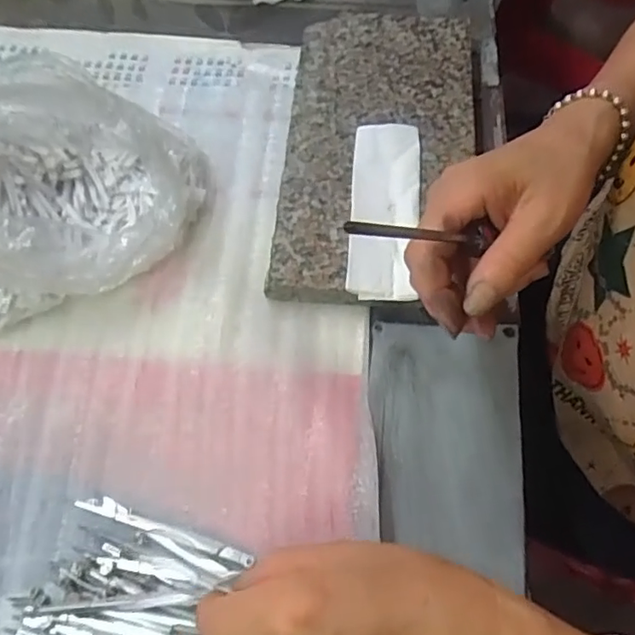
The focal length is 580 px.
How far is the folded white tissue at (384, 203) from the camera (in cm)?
38.5
